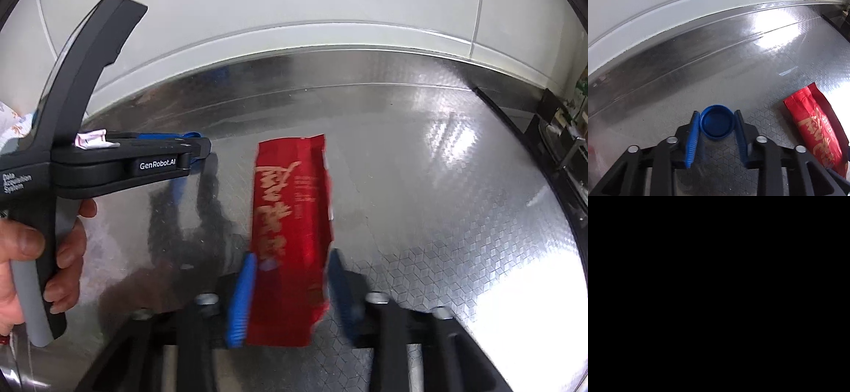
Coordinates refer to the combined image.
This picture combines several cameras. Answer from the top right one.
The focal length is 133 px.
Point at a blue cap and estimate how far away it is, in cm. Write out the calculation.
Position in the image: (717, 123)
Edge pixels: (715, 104), (719, 139)
Apparent size = √((719 - 715)² + (139 - 104)²) = 35 px
True size ≈ 2.9 cm
Distance from the camera = focal length · true size / apparent size = 133 · 2.9 / 35 = 11.0 cm
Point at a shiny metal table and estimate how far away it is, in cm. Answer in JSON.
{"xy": [793, 60], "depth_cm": 16.5}
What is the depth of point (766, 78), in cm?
15.1
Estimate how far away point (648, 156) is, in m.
0.06
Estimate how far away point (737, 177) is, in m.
0.10
